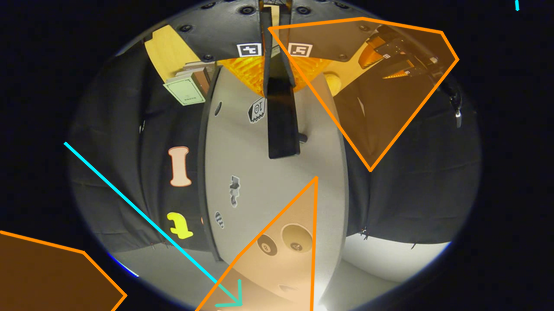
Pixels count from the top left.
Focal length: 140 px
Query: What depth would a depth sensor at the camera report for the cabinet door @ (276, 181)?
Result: 0.122 m
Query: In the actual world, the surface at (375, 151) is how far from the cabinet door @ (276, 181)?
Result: 0.823 m
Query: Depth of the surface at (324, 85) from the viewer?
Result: 0.098 m
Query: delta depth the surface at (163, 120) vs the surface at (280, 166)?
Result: 0.527 m
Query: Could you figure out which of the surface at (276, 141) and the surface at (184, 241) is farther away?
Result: The surface at (184, 241)
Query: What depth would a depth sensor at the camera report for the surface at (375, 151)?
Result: 0.683 m
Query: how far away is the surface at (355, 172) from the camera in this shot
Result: 0.698 m
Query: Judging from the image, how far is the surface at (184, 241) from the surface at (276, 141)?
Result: 0.987 m
